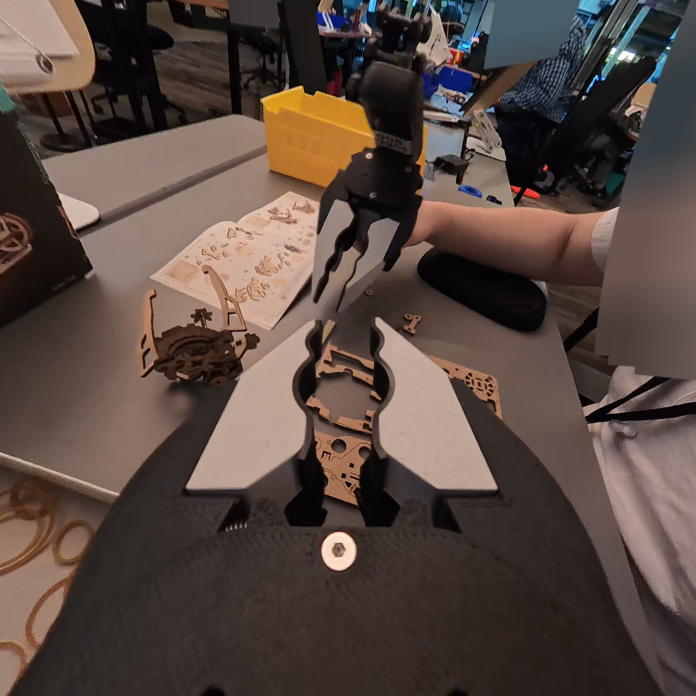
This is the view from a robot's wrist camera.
closer one? point x=584, y=106 / point x=13, y=46
Format: JSON
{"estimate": "point x=13, y=46"}
the depth at point x=444, y=350? Report lengths in millimeters. Format: JSON
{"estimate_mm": 328}
How far back from the lens is point x=185, y=102? Report lengths in millimeters. Format: JSON
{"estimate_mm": 2896}
Along the viewing direction, how far away is point x=384, y=257? Report lengths in millimeters. Format: JSON
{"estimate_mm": 276}
what is distance between point x=484, y=466 and point x=642, y=539
Report lengths in millimeters. Format: JSON
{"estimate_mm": 305}
distance camera point x=642, y=539
Report lengths in millimeters. Format: JSON
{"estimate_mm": 242}
What's the depth to point x=484, y=466? Report lengths in millimeters. Format: JSON
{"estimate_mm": 68}
